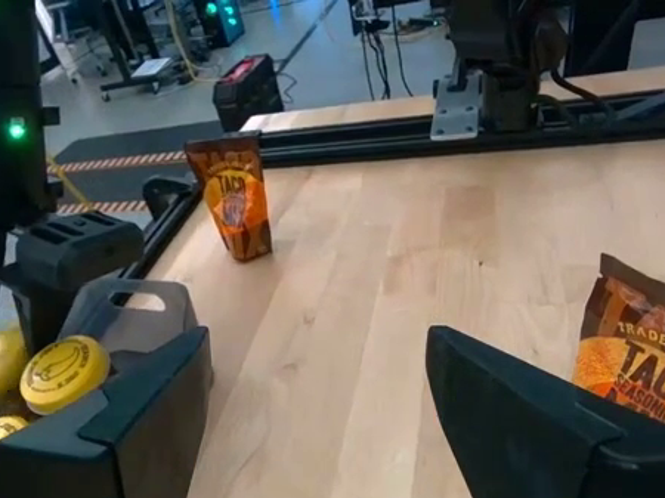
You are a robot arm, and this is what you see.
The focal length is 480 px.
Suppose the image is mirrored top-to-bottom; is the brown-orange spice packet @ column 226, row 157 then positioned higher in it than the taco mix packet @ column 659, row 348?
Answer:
No
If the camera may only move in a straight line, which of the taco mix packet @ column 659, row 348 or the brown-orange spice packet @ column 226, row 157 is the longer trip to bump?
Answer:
The brown-orange spice packet
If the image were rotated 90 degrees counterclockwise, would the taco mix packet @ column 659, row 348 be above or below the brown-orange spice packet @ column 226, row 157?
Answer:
Above
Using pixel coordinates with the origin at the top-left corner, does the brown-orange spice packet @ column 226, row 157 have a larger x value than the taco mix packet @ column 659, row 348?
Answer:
No
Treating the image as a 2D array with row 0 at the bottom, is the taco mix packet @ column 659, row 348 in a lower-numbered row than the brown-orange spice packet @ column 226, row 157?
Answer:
Yes
